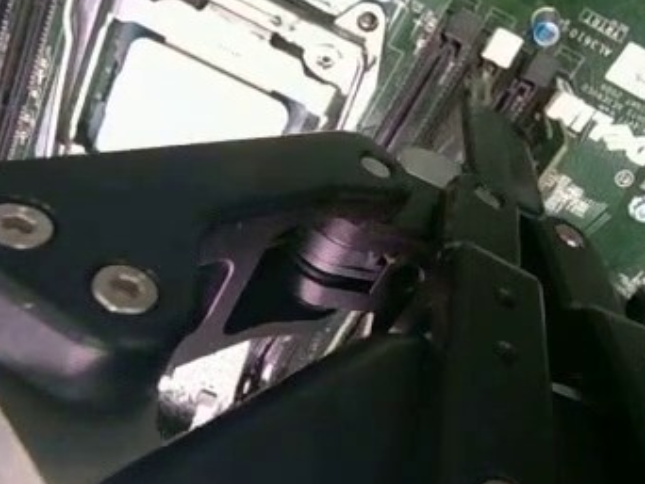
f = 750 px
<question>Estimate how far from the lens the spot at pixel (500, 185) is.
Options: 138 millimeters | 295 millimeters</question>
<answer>138 millimeters</answer>
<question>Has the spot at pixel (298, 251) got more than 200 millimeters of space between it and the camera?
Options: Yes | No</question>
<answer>No</answer>
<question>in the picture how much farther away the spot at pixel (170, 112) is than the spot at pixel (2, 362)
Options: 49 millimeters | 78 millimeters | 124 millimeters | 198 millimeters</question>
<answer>124 millimeters</answer>
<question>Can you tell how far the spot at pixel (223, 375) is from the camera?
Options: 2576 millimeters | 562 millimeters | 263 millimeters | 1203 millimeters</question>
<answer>263 millimeters</answer>
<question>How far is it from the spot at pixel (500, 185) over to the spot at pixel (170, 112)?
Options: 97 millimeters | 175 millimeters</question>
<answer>97 millimeters</answer>
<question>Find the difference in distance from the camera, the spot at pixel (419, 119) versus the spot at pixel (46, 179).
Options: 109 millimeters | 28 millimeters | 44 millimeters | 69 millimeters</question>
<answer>109 millimeters</answer>
